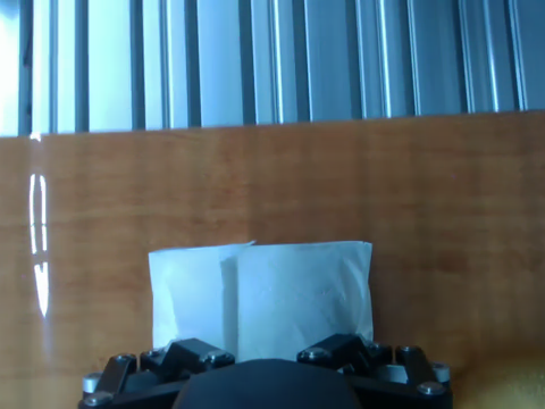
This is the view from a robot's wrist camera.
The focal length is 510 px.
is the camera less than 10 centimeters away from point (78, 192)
No.
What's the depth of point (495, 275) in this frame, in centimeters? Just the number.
36.4
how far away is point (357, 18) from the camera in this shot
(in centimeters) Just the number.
38.5
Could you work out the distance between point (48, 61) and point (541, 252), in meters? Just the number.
0.380
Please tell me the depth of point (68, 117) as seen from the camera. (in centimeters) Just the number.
36.9
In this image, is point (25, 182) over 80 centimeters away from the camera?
No.
